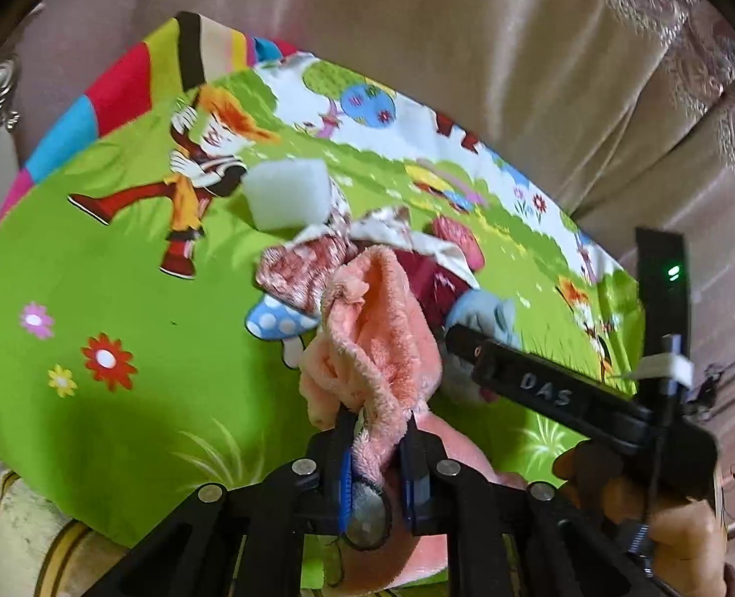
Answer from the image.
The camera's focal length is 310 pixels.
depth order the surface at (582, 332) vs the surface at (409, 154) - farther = The surface at (409, 154).
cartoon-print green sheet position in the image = (126, 279)
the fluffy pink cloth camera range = 11.6 cm.
